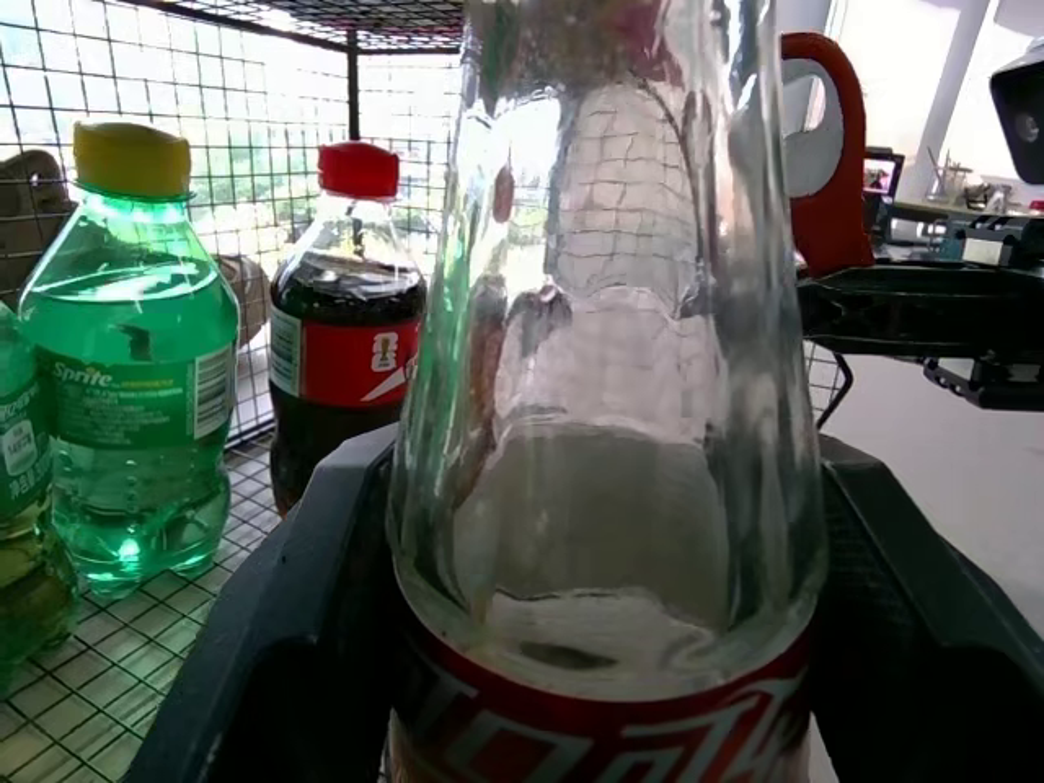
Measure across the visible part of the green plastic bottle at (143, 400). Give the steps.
Real size ≈ 15.0 cm
Edge pixels: (96, 123), (172, 571)
Size in the image = √((172 - 96)² + (571 - 123)²) = 454 px
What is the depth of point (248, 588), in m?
0.061
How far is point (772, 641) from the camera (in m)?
0.061
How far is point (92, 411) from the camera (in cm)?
18.9
